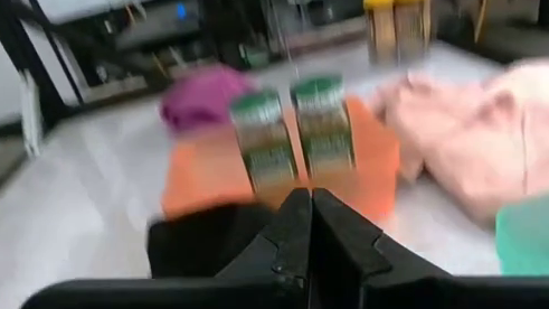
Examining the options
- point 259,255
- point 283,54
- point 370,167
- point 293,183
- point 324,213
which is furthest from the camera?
point 283,54

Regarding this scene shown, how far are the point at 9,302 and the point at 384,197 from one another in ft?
1.087

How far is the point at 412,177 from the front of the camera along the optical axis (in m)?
0.326

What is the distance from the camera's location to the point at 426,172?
337 mm

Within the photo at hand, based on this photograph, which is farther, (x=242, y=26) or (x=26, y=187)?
(x=242, y=26)

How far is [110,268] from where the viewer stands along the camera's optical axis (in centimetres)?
32.9

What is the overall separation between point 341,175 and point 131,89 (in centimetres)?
58.9

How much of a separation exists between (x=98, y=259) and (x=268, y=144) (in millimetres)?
198

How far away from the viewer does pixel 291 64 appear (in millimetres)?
713

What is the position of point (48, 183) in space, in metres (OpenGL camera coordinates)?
(-0.312, -0.039, -0.502)

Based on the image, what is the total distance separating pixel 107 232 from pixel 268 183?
0.187 m

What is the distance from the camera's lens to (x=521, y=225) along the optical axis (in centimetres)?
19.5

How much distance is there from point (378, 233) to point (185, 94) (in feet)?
1.531

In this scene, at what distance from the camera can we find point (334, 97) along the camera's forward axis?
0.916 ft

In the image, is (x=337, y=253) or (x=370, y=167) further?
(x=370, y=167)

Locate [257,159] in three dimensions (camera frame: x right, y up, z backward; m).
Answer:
(-0.013, -0.004, -0.296)

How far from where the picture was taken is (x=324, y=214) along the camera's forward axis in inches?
3.38

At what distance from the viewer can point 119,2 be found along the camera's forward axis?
9.599ft

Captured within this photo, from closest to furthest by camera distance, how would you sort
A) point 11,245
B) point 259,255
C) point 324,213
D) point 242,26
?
point 259,255
point 324,213
point 11,245
point 242,26

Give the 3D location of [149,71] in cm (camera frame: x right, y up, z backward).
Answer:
(-25.2, 16.8, -72.8)

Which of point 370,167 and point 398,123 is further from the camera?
point 398,123

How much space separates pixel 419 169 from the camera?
325 mm

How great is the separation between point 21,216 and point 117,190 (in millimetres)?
120
